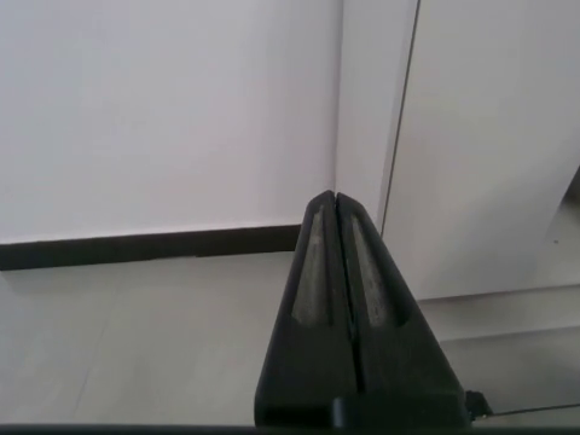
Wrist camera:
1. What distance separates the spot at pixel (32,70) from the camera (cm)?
Around 55.3 cm.
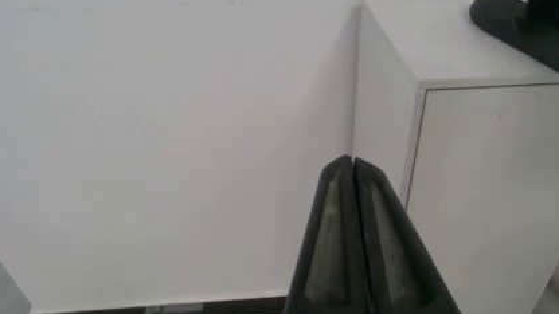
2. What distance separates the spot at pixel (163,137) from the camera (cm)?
Around 68.2 cm.
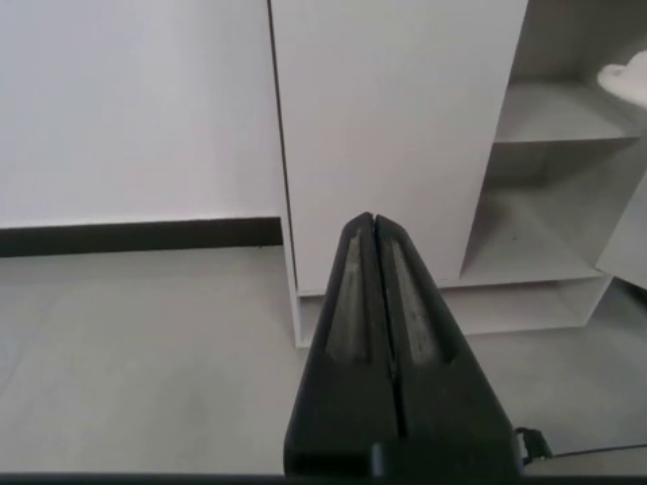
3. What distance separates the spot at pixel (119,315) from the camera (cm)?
Around 70.2 cm.
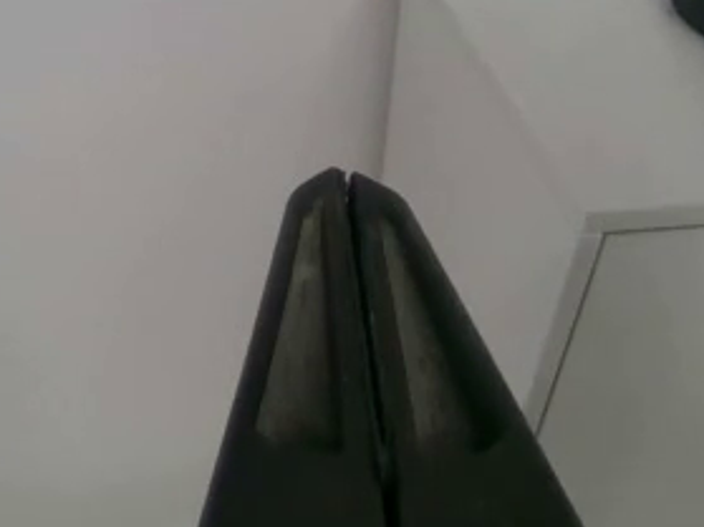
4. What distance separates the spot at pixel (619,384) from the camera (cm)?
Around 35.5 cm.
